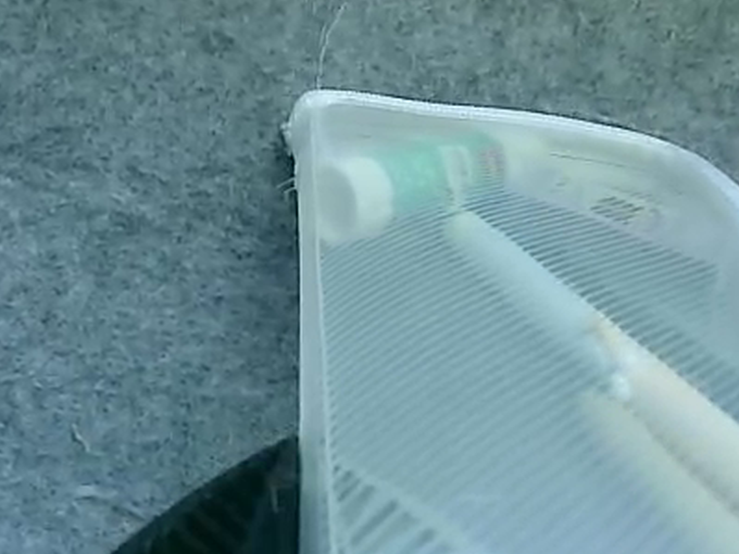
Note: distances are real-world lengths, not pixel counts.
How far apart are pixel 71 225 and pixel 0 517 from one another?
0.311ft

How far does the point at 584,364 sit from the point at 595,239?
4.7cm

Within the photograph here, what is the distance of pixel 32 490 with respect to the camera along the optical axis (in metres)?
0.26

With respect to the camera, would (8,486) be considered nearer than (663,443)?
No

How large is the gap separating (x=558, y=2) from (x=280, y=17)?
0.09 meters

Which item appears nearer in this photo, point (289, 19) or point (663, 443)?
point (663, 443)

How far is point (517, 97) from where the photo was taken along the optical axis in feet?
0.88

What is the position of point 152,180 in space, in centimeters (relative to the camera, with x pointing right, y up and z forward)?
(-6.8, 3.0, 26.2)

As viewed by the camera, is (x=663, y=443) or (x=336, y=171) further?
(x=336, y=171)

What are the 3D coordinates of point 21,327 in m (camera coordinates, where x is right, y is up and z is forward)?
(-0.109, -0.016, 0.257)

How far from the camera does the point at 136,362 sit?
0.26 m

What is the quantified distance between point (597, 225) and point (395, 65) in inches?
3.12

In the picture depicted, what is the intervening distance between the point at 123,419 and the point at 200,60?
0.377ft

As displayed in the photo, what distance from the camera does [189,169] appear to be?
0.26 metres

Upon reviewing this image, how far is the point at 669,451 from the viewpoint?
20.1 cm

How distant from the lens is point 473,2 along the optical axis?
270 mm

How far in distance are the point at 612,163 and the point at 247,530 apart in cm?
17.8

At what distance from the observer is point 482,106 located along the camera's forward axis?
0.27 meters

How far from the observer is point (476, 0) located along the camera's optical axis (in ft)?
0.89

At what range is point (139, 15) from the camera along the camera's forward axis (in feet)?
0.86

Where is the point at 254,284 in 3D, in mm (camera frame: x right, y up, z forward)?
(-36, -2, 262)
